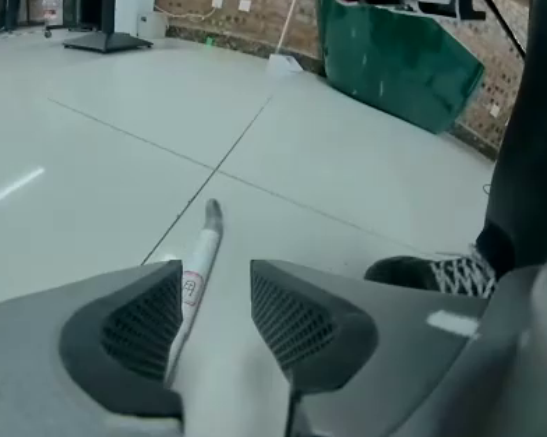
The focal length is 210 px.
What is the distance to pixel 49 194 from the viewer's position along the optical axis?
0.17 m

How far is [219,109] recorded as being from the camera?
451mm

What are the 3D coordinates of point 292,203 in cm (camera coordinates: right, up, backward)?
(2.7, 2.1, -31.2)

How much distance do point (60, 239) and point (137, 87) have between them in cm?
48.9

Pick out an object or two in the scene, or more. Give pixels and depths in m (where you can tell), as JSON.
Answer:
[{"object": "broom handle", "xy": [193, 275]}, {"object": "green panel", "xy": [391, 67], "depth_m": 0.829}]

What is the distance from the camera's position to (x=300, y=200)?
322 millimetres

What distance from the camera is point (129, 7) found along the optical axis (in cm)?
84.0

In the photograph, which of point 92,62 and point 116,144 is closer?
point 116,144

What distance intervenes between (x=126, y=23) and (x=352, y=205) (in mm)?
2043

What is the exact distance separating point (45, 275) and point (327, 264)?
295 mm

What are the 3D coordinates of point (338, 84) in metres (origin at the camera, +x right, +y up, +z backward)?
(0.399, 0.705, -1.033)

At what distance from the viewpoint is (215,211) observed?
23.9 centimetres

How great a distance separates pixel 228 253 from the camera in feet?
0.74

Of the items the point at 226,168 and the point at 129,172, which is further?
the point at 226,168

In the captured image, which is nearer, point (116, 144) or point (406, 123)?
point (116, 144)

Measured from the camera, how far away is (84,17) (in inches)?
31.28

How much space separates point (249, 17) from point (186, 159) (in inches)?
63.71

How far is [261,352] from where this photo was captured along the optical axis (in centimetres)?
17.9
